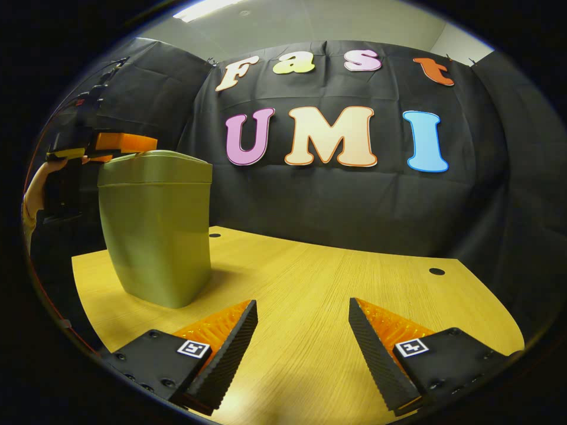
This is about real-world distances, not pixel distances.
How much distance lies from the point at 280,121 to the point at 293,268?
0.686 m

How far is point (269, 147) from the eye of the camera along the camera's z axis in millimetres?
786

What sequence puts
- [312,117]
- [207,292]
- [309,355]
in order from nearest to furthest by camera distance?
[309,355] → [207,292] → [312,117]

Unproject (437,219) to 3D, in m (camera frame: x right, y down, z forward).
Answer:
(0.578, 0.024, 0.528)

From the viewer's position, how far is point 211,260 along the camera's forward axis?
53.6cm

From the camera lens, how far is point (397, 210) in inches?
23.56

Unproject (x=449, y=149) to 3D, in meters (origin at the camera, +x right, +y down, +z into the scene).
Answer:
(0.633, -0.293, 0.460)

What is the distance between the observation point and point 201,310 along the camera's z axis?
290 millimetres

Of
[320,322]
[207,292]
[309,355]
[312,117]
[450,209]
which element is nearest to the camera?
[309,355]

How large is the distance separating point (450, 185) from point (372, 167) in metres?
0.332

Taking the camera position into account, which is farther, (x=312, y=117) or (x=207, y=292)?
(x=312, y=117)

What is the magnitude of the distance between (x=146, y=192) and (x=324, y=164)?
0.622 metres

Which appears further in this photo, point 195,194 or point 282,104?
point 282,104

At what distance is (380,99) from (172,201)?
81.2cm

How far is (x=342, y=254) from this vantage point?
63.8cm

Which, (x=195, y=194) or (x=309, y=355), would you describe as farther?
(x=195, y=194)

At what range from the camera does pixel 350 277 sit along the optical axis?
1.522 ft

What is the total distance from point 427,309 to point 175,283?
0.516m

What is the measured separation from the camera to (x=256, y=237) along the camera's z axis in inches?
32.69

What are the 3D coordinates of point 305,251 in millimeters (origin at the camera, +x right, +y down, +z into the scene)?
(78, 161, 671)

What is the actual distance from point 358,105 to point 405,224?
57.3 cm

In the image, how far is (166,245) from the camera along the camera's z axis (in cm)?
25.4

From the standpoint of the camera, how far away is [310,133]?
69.8 centimetres
